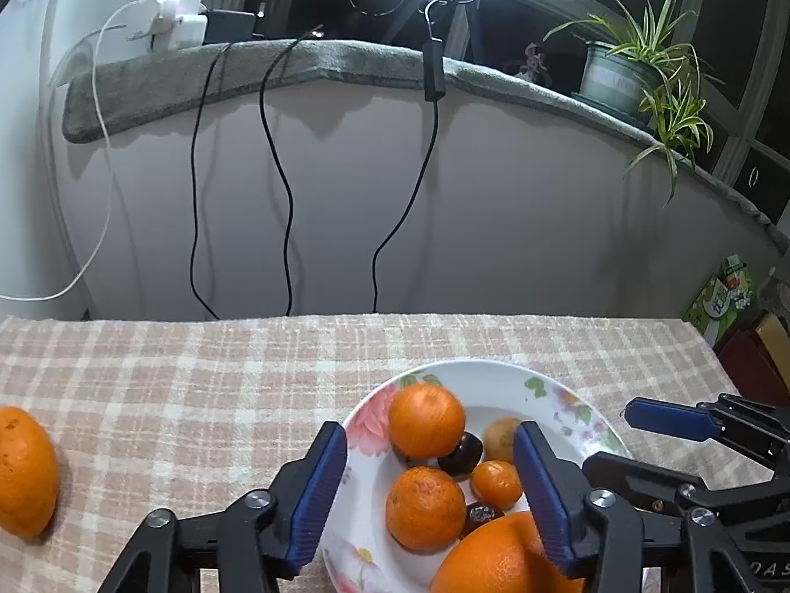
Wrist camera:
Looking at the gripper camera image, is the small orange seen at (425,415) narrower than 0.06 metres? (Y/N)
Y
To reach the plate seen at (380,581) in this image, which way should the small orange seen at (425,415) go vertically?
down
